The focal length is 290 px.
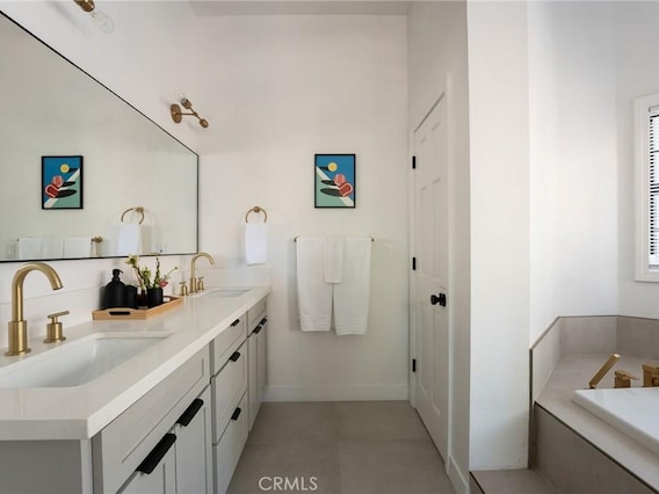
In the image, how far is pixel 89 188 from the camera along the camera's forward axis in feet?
4.13

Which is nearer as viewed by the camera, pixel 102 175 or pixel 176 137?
pixel 102 175

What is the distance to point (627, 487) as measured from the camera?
2.86ft

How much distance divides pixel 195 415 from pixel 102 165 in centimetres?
115

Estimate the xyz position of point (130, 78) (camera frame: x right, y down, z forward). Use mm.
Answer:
(-1059, -898, 1568)

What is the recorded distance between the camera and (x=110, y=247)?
1379 millimetres

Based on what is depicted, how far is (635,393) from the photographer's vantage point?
119 cm

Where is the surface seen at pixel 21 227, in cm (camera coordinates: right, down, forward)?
(-102, -6, 98)

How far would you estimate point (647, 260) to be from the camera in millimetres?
1677

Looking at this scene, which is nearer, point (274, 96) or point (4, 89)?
point (4, 89)

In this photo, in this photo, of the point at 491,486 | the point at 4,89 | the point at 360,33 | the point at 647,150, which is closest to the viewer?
the point at 4,89

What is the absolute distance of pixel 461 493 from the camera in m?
1.38

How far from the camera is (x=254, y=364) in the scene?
74.7 inches

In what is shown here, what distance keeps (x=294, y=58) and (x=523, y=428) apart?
9.09 feet

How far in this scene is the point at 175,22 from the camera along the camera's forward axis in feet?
6.78

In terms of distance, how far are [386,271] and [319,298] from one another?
1.89 feet

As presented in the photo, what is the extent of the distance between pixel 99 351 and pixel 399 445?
166cm

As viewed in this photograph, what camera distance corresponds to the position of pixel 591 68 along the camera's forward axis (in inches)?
68.0

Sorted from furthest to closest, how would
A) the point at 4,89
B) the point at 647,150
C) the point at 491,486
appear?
the point at 647,150 → the point at 491,486 → the point at 4,89

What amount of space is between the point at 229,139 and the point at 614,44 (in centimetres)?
257

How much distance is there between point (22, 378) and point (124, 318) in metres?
0.48

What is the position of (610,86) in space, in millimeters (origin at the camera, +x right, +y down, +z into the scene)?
(1654, -945, 1734)

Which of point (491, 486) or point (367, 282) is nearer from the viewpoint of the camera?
point (491, 486)
